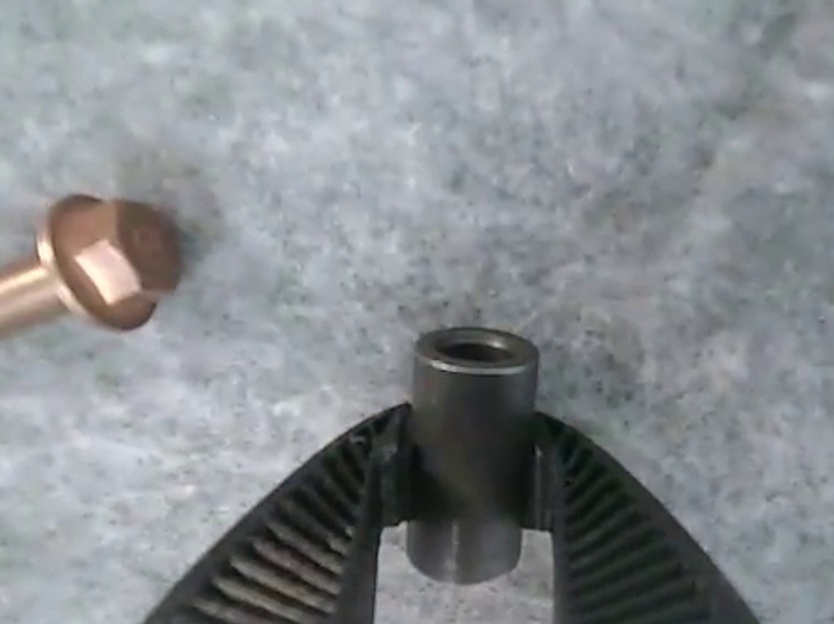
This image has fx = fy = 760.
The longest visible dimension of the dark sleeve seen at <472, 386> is 1.5 in.
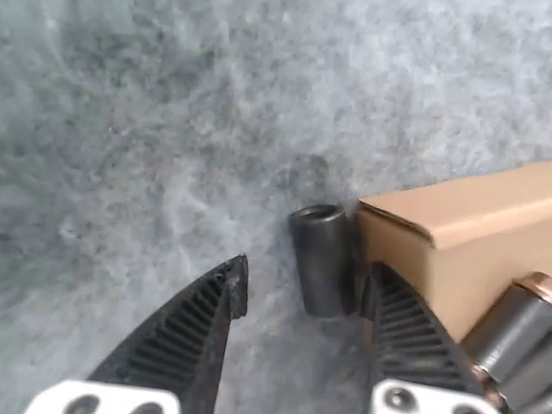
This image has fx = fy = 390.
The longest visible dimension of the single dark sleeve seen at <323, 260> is 1.5 in.
